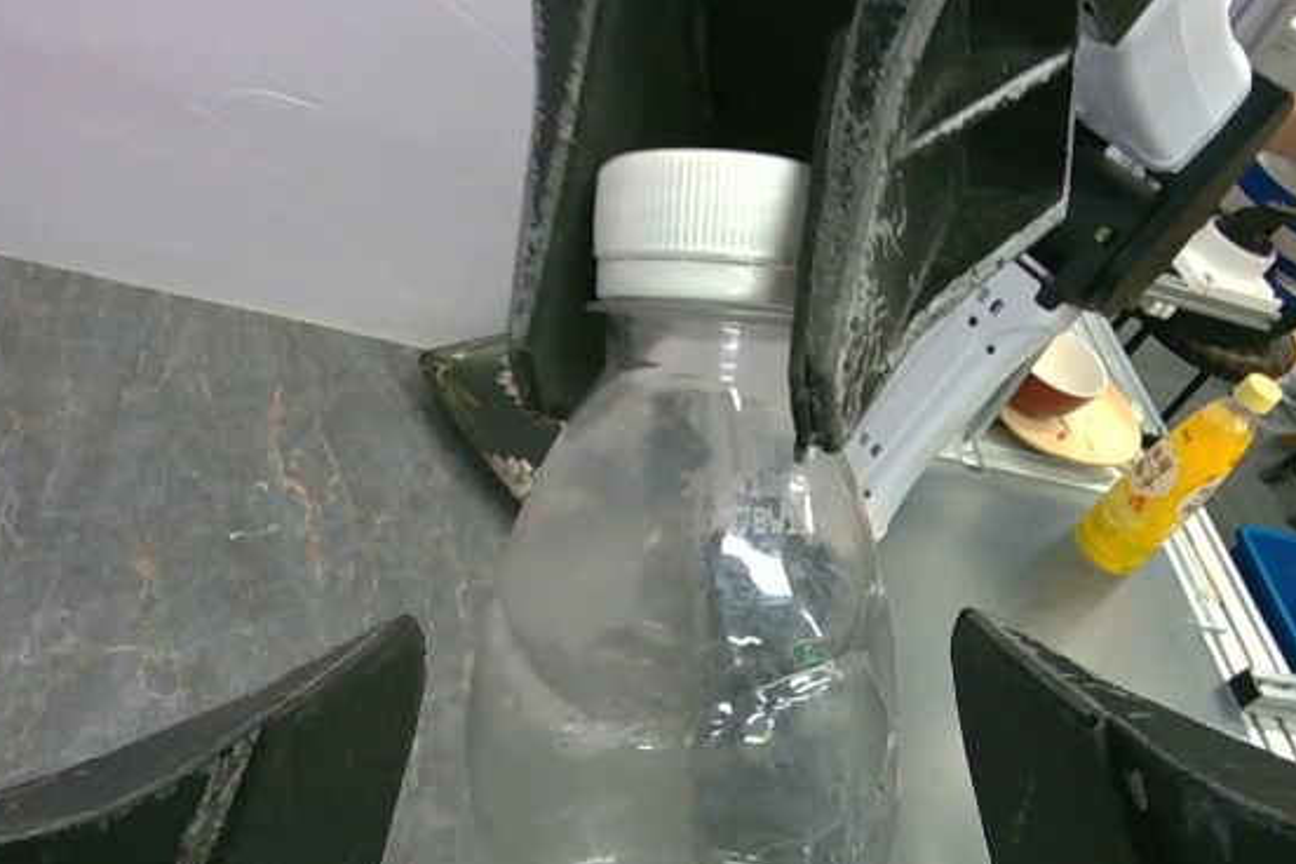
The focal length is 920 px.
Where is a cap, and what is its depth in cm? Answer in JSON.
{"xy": [693, 224], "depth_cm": 10.7}
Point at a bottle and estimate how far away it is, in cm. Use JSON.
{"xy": [677, 827], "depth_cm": 10.4}
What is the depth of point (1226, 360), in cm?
155.7
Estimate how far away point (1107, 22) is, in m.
0.276
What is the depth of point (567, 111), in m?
0.118
